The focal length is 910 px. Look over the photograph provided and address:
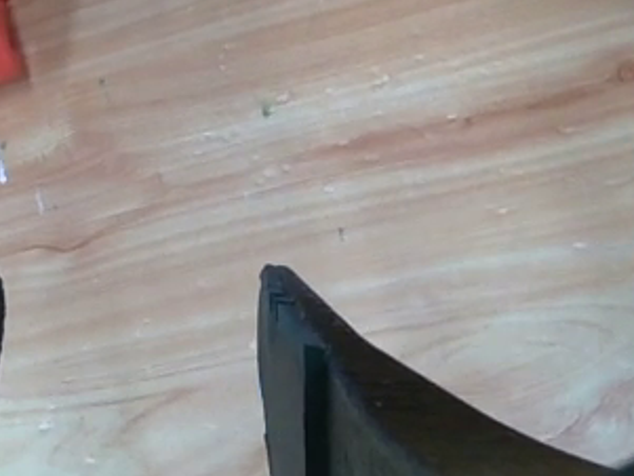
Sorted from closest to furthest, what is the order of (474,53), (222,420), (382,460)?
(382,460), (222,420), (474,53)

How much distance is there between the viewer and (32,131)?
1.117 feet

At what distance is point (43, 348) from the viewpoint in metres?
0.316

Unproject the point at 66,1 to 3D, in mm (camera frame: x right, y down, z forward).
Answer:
(-103, -97, 356)

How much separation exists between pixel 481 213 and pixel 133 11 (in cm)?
15.5

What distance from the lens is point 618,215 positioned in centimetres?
31.0

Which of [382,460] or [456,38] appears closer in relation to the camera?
[382,460]

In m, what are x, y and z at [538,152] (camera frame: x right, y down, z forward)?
(0.073, -0.029, 0.319)

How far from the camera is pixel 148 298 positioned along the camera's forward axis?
31.8 cm

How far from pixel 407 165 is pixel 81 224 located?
0.392ft

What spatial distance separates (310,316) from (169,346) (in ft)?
0.660

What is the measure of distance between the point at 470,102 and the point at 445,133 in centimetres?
1.5

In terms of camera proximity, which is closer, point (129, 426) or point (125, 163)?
point (129, 426)

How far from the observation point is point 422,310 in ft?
1.009

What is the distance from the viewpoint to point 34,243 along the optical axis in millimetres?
328

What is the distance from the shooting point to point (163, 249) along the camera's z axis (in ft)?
1.057

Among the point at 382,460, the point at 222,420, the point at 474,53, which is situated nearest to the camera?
the point at 382,460

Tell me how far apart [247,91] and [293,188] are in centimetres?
4.3

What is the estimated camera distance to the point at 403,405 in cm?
9.2

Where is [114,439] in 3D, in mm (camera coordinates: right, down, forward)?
(-69, 68, 305)

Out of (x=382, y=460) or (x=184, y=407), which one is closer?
(x=382, y=460)

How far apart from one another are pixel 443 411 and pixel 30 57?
0.302 meters

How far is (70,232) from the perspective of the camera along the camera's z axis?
327 millimetres
